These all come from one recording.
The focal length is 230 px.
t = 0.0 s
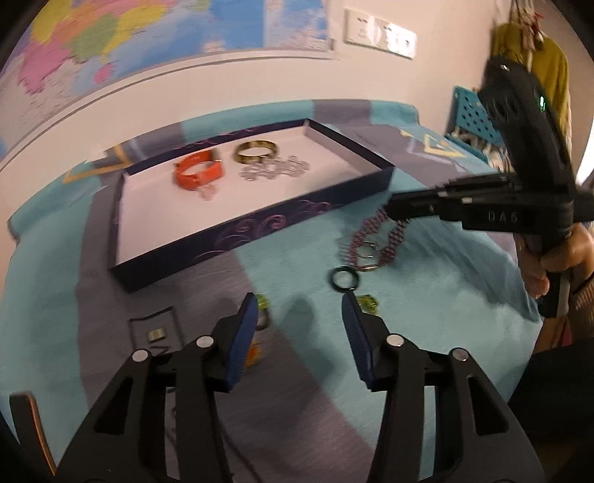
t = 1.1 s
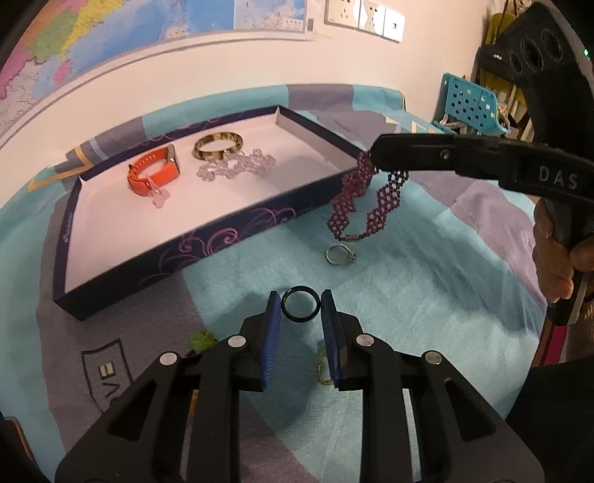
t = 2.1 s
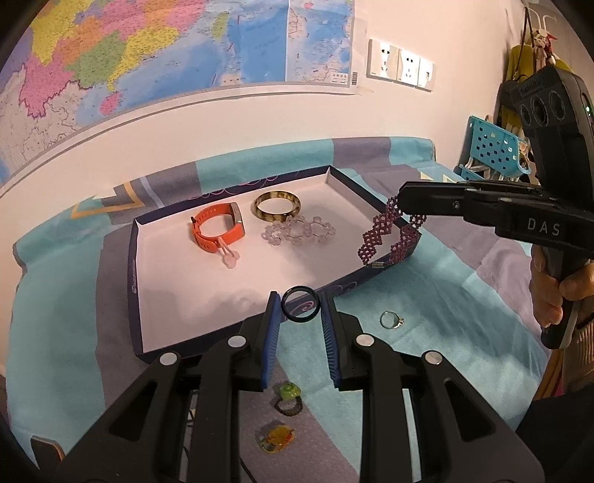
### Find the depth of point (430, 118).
50.7 cm.

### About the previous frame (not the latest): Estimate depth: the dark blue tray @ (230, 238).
15.5 cm.

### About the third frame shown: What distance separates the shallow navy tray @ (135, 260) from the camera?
19.7 cm.

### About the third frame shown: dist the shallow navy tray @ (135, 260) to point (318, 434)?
23.4 cm.

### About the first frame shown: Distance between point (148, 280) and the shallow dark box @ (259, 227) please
10.2 cm.

